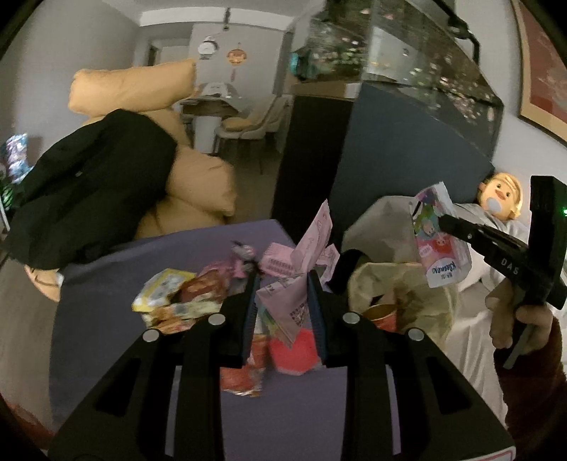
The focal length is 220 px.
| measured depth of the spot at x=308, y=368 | 9.0 inches |
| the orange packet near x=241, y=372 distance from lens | 8.3 inches |
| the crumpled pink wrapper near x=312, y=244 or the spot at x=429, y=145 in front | The crumpled pink wrapper near x=312, y=244 |
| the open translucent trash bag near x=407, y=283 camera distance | 17.0 inches |
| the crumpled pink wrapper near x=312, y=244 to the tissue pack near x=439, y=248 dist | 6.6 inches |
